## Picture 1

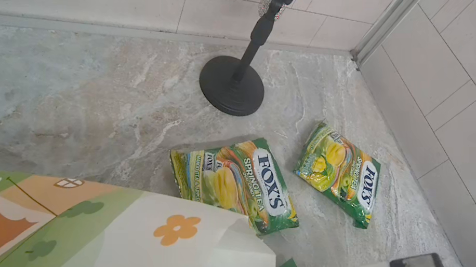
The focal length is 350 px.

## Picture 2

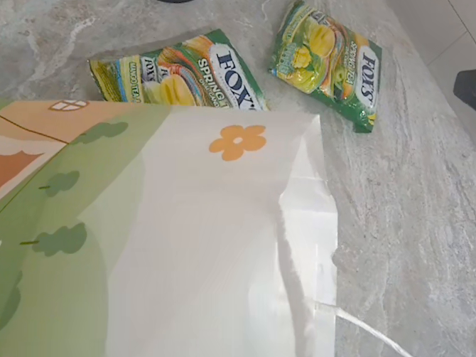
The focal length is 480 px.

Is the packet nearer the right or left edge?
right
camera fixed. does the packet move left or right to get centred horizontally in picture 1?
left
